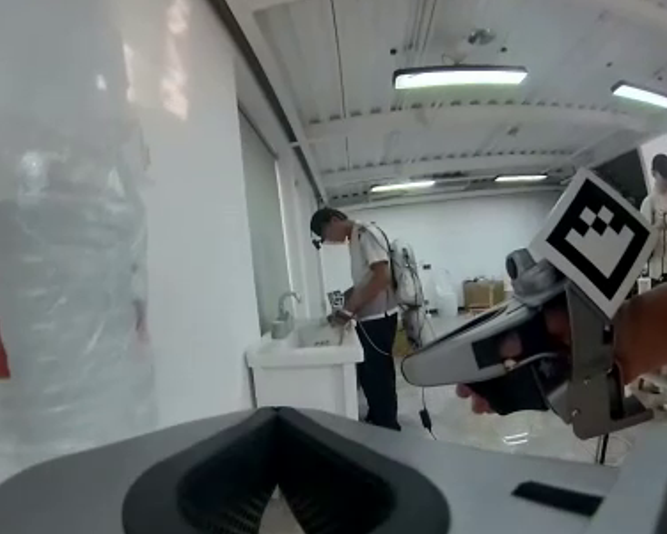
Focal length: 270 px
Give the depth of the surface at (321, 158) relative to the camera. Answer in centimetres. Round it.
392 cm

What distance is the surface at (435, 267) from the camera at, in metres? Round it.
5.41 m

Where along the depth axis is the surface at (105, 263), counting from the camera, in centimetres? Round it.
21 cm

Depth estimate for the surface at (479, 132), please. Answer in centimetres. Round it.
350 cm

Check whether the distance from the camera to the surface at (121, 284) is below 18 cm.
no

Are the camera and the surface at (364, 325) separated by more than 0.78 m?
yes

